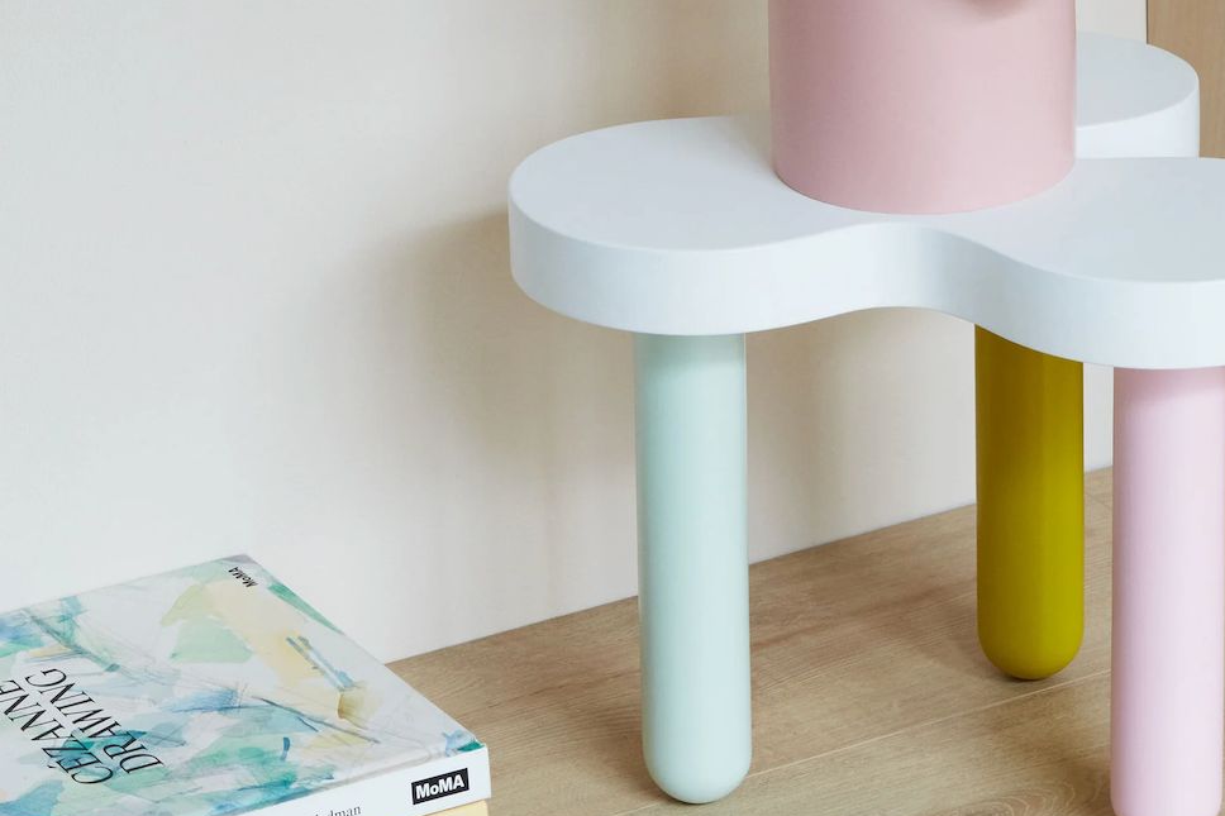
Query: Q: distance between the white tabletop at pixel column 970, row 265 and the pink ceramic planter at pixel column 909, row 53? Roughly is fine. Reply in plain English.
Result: distance from the white tabletop at pixel column 970, row 265 to the pink ceramic planter at pixel column 909, row 53 is roughly 0.1 m
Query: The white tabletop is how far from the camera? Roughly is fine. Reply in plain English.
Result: The white tabletop sits 1.6 m from the camera.
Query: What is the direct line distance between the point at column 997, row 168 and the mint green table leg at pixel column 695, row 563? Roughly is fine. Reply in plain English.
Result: The point at column 997, row 168 and the mint green table leg at pixel column 695, row 563 sit about 0.2 m from each other.
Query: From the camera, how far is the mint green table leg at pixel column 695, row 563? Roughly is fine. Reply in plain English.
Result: Seen from the camera, the mint green table leg at pixel column 695, row 563 lies at a depth of 1.7 m.
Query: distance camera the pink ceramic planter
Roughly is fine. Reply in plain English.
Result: The camera sees the pink ceramic planter at a depth of 1.7 m.
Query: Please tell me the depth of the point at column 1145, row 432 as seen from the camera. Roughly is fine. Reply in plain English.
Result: The camera is separated from the point at column 1145, row 432 by 1.6 m.
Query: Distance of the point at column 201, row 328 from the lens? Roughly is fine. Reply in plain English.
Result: The camera sees the point at column 201, row 328 at a depth of 1.8 m.
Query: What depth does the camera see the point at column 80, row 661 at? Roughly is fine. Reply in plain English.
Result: The point at column 80, row 661 appears at a camera distance of 1.7 m.
